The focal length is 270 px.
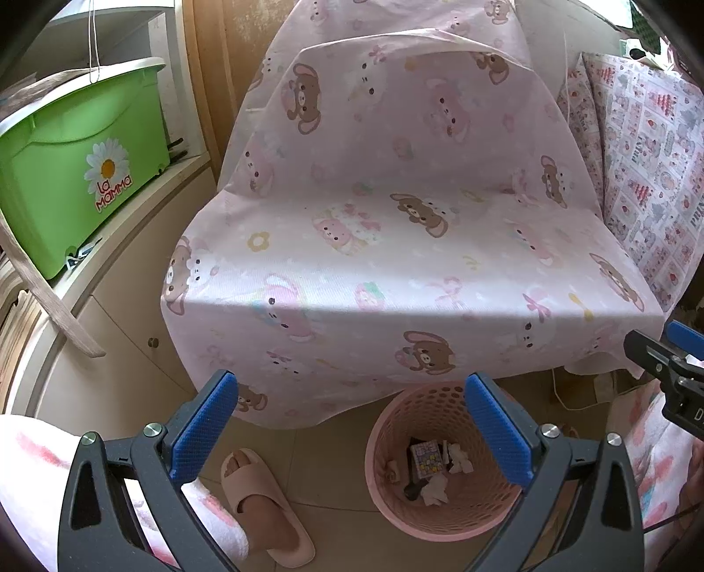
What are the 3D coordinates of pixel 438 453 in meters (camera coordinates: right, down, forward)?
(0.172, 0.311, 0.441)

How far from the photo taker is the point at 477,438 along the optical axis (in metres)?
0.409

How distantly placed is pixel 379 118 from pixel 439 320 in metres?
0.241

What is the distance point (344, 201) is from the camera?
0.311m

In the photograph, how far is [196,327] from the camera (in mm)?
226

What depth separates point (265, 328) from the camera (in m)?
0.215

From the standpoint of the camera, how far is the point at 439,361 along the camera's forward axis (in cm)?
23.6

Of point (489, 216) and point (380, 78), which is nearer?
point (380, 78)

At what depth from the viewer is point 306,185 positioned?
0.324 meters

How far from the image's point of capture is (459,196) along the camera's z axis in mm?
312

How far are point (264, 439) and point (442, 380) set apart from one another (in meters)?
0.426

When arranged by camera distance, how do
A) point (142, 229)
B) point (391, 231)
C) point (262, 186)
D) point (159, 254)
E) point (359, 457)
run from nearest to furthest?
1. point (391, 231)
2. point (262, 186)
3. point (142, 229)
4. point (159, 254)
5. point (359, 457)

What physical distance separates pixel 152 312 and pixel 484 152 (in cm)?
59.6

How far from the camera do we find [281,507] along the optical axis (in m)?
0.374

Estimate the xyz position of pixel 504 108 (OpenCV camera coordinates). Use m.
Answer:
(0.197, -0.235, 0.241)

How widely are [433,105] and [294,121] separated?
0.173 meters

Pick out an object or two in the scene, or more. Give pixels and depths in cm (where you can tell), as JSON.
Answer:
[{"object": "white cabinet shelf", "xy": [132, 207], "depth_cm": 34.8}, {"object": "green storage box", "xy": [75, 167]}, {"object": "small patterned carton", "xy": [425, 458], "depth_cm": 43.8}, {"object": "pink mesh trash basket", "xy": [387, 445]}]

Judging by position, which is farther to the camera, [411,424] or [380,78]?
[411,424]
